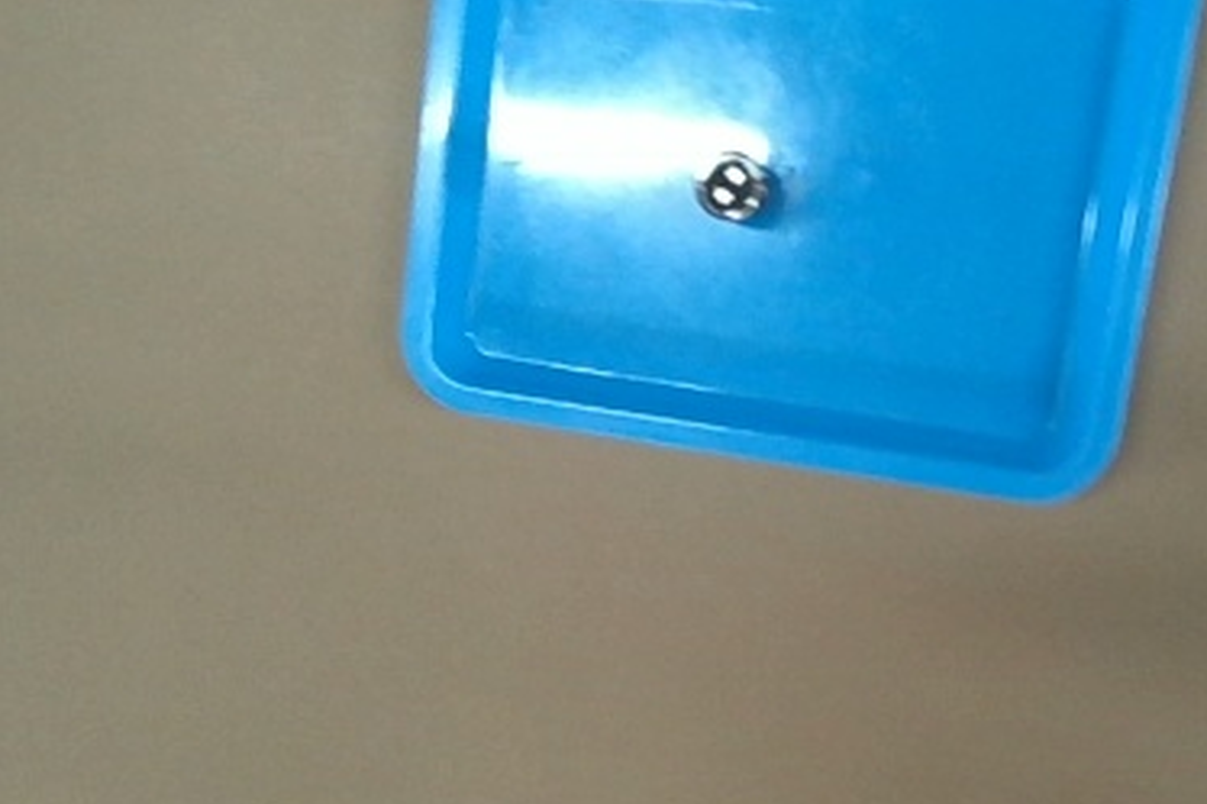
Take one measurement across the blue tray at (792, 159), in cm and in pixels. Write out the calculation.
Real size ≈ 33.5 cm
Opposite edges: (425, 116), (1161, 209)
Size in pixels = √((1161 − 425)² + (209 − 116)²) = 742 px
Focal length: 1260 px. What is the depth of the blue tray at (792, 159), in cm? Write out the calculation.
Distance from the camera = focal length × real size / size in pixels = 1260 × 33.5 / 742 = 56.9 cm
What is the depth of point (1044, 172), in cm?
57.7
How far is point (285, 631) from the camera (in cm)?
63.9
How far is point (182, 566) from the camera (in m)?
0.638
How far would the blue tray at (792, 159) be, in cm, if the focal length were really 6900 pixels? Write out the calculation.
Distance from the camera = focal length × real size / size in pixels = 6900 × 33.5 / 742 = 311.5 cm
